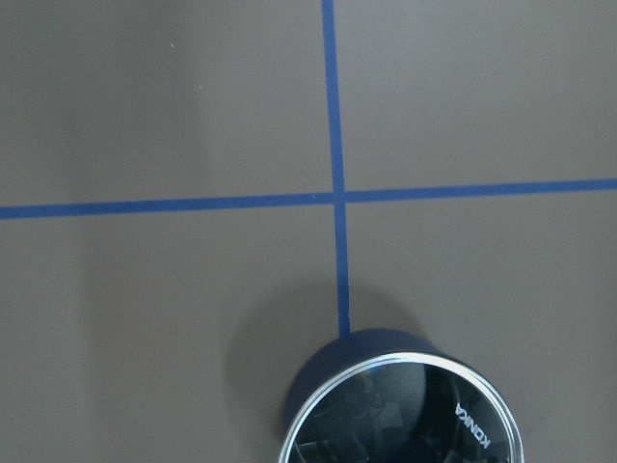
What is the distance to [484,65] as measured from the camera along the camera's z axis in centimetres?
40.8

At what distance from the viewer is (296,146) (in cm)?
39.7

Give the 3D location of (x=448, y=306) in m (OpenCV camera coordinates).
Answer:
(0.087, 0.065, 0.413)

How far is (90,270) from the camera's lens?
386 millimetres

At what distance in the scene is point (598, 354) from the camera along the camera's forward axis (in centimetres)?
42.6

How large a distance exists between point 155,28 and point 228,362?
0.927 feet

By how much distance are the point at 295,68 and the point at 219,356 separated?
25.0 cm

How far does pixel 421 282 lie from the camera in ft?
1.35

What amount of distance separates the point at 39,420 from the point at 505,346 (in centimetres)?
40.0

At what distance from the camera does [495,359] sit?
16.46 inches

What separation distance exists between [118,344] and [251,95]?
0.769 feet

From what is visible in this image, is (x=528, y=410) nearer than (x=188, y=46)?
No

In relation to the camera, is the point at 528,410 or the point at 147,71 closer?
the point at 147,71

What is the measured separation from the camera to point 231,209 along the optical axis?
394 millimetres

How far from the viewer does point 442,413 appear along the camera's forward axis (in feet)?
1.33

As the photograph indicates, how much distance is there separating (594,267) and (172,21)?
42.1 centimetres

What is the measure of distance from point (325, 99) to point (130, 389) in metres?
0.29

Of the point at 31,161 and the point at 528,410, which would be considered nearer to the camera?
the point at 31,161

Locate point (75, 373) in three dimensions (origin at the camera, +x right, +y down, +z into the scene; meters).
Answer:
(-0.226, 0.117, 0.387)

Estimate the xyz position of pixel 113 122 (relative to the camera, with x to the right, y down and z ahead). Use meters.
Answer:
(-0.193, -0.089, 0.384)

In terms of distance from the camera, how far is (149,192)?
0.39 m
